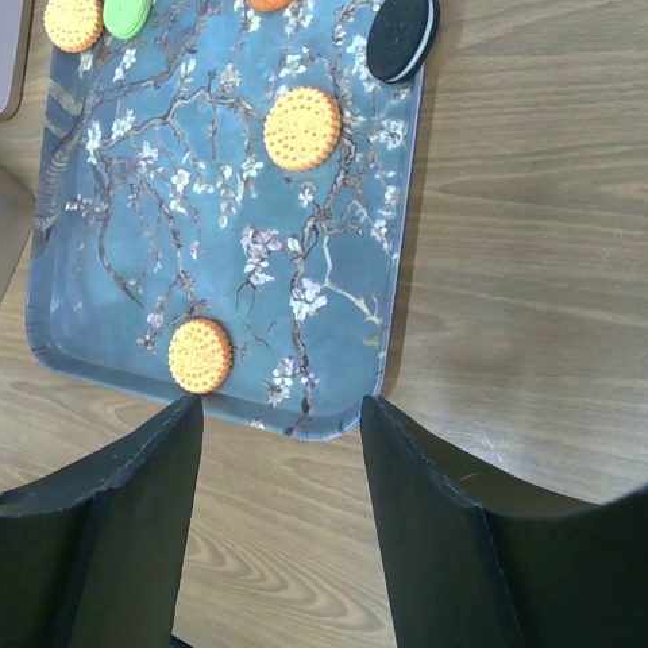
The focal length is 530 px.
<question>With +z pointing forward from the camera, does the round brown biscuit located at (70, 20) have the greater z coordinate compared with the black cookie located at (404, 27)?</question>
<answer>Yes.</answer>
<question>Would a gripper moving from the orange cookie located at (200, 347) to the black cookie located at (404, 27) need to go rightward in the frame?</question>
<answer>Yes.</answer>
<question>Using screen coordinates where y increases downward, is the dy needed to move a cursor from the black cookie located at (404, 27) to the orange cookie located at (200, 347) negative or positive?</question>
<answer>Positive.</answer>
<question>If the photo is rotated 180 degrees, on which side of the round brown biscuit does the orange cookie located at (200, 347) appear, left or right?</question>
<answer>Left.</answer>
<question>Were the wrist camera rolled upside down about its lens axis, would the black cookie located at (404, 27) show up to the left or right of the round brown biscuit?</question>
<answer>Left.</answer>
<question>A graduated filter darkens the photo progressively toward its top edge. Which of the orange cookie located at (200, 347) or the round brown biscuit gets darkened more?</question>
<answer>The round brown biscuit.</answer>
